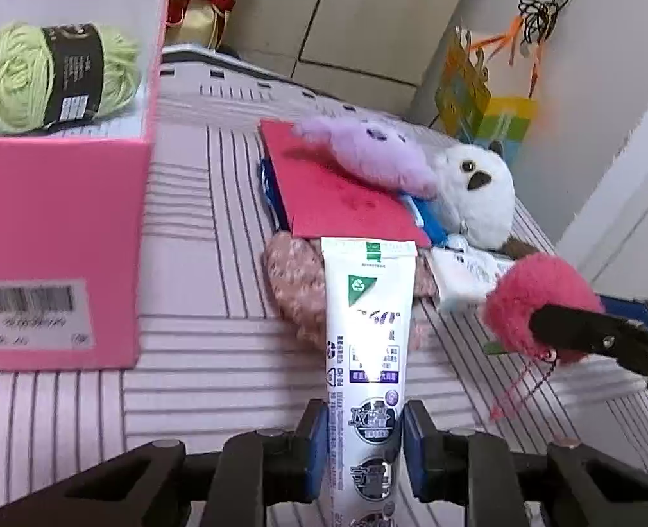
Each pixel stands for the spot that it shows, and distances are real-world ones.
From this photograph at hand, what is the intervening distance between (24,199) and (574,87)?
863mm

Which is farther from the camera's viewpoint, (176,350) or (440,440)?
(176,350)

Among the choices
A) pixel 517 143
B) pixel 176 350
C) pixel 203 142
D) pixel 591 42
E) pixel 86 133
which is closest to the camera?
pixel 176 350

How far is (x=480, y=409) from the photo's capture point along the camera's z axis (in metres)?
0.249

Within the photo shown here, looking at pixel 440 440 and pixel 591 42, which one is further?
pixel 591 42

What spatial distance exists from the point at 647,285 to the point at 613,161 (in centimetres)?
37.6

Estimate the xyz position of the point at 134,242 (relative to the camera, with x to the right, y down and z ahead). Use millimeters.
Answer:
(-61, -7, 146)

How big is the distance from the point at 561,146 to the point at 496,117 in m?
0.128

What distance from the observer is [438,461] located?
98 mm

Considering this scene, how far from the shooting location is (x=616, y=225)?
73.7cm

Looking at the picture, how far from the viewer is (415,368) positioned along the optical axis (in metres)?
0.258

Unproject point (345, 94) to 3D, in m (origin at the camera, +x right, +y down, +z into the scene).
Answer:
(0.050, -0.436, 1.182)

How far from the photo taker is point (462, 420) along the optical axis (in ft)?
0.784

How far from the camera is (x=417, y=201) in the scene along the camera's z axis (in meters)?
0.364

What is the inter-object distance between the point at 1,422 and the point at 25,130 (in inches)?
8.31

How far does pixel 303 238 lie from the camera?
10.60 inches

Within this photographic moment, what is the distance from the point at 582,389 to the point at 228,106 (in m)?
0.374

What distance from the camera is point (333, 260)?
141mm

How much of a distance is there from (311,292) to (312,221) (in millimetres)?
55

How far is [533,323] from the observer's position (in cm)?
19.9

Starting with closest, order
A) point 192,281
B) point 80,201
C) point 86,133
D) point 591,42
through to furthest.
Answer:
point 80,201 < point 192,281 < point 86,133 < point 591,42

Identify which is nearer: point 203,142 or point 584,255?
point 203,142

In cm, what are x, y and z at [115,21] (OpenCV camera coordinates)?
(-16.7, -19.3, 32.0)
